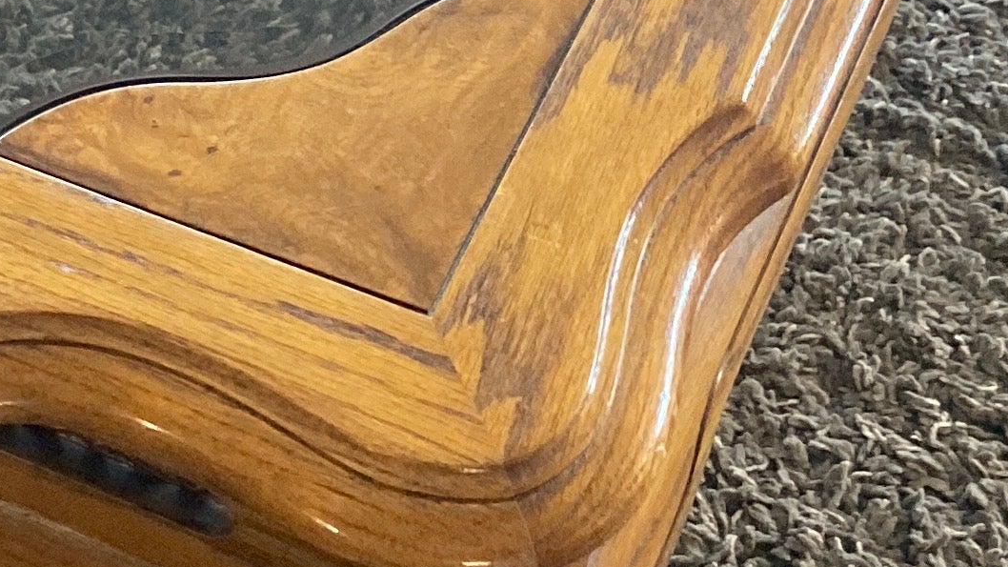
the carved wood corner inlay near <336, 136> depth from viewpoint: 1.34 m
